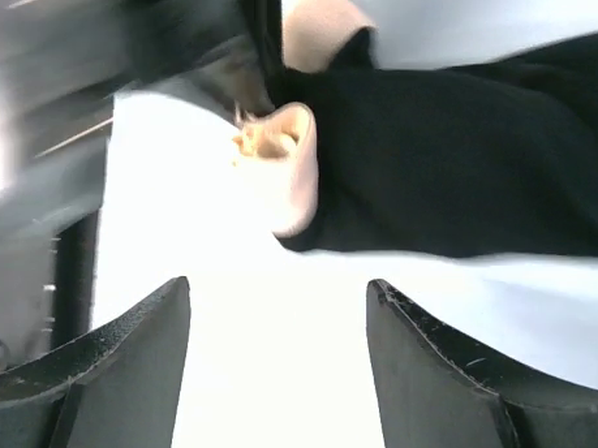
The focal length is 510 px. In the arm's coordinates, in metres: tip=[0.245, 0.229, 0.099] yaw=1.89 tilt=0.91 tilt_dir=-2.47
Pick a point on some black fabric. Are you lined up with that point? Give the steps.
Black fabric: at (549, 150)
Where the gripper would land, going straight down: (361, 259)
Offset right in the image: about 0.074 m
Offset up in the image: about 0.043 m
Image right, in the arm's axes = (cos(yaw), sin(yaw)) = (cos(1.89), sin(1.89)) = (-0.314, 0.949)
Image up, in the arm's axes = (-sin(yaw), cos(yaw)) = (-0.949, -0.314)
Move = offset right * image right + offset up * image up = 0.074 * (-0.314, 0.949) + 0.043 * (-0.949, -0.314) = (-0.064, 0.057) m
Target = tip + move = (0.245, 0.229) + (-0.064, 0.057) = (0.181, 0.286) m
Length of the move = sqrt((-0.064)^2 + 0.057^2) = 0.086 m
Lined up (within 0.02 m)? 0.086 >= 0.02, so no
